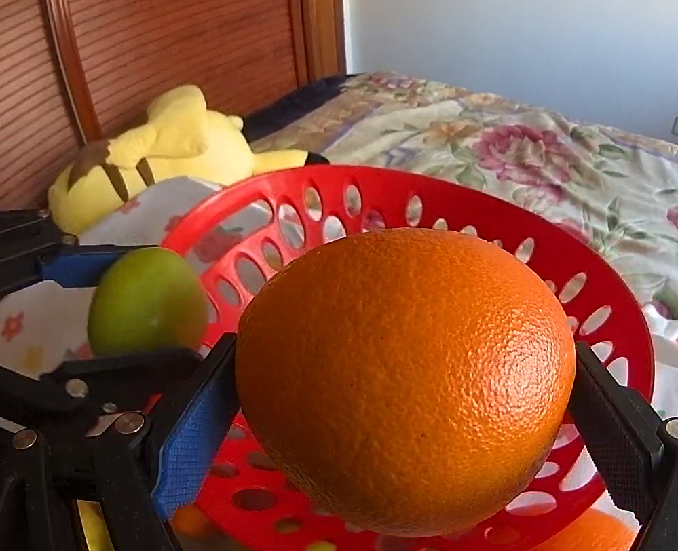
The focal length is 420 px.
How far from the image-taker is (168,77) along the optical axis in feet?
2.730

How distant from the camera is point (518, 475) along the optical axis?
79 millimetres

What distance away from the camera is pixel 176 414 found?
8.2 centimetres

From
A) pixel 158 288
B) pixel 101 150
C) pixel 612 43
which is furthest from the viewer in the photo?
pixel 612 43

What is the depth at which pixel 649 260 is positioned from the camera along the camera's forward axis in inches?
24.86

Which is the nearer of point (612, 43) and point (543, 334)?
point (543, 334)

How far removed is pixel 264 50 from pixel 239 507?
45.22 inches

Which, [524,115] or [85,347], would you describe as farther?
[524,115]

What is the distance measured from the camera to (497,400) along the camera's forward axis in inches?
2.95

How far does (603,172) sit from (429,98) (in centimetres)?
55.2

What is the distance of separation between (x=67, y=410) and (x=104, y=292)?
0.050 metres

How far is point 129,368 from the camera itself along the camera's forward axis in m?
0.124

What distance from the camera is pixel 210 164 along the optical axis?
2.225 ft

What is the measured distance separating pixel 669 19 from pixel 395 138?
1370mm

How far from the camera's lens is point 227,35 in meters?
0.908

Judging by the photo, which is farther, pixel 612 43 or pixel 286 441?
pixel 612 43

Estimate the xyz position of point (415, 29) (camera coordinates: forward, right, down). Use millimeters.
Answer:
(1821, 357, -1236)

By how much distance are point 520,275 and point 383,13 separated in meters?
2.230

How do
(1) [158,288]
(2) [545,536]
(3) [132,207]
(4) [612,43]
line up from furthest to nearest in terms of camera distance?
(4) [612,43], (3) [132,207], (1) [158,288], (2) [545,536]

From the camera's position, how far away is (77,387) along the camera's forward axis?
109 millimetres

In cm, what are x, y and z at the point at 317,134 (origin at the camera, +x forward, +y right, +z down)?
(98.4, -5.7, -34.1)

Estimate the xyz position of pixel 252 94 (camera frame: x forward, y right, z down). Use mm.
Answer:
(1066, -254, -489)

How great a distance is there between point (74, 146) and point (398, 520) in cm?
94.6
